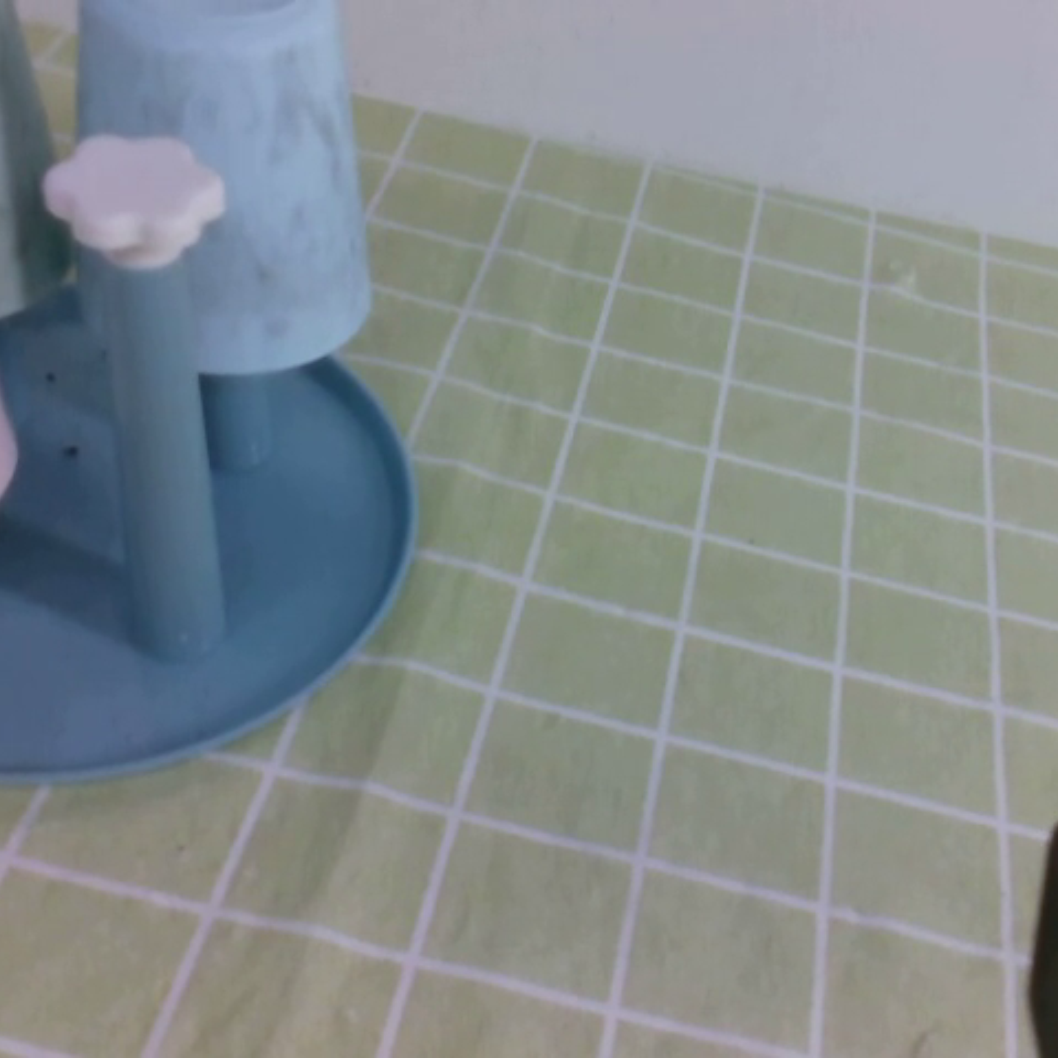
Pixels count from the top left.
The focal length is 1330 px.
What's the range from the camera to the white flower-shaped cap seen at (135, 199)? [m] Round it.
about 0.25 m
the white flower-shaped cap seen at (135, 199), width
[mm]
about 30 mm
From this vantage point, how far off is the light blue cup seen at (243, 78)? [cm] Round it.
about 30 cm
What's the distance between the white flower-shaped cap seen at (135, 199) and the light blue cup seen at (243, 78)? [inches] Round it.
about 2 in
